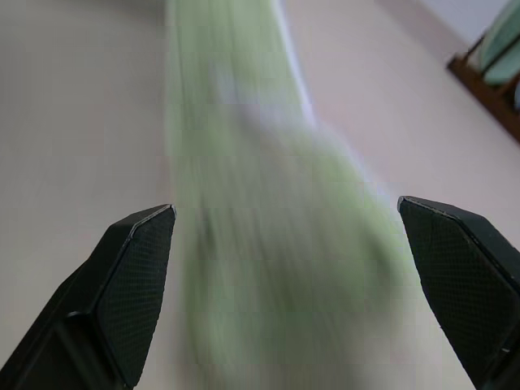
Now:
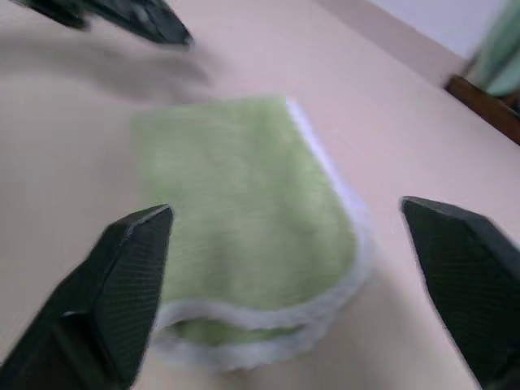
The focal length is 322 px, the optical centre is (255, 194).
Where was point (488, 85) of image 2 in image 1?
[485, 74]
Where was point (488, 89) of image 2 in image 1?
[485, 78]
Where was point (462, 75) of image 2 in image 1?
[464, 59]
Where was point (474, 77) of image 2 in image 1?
[475, 63]
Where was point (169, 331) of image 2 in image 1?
hidden
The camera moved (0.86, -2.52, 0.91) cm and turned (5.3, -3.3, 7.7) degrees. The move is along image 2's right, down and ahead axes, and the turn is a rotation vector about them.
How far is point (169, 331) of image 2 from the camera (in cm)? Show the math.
In image 1: hidden, so can't triangulate
Depth ~ 14.4 cm
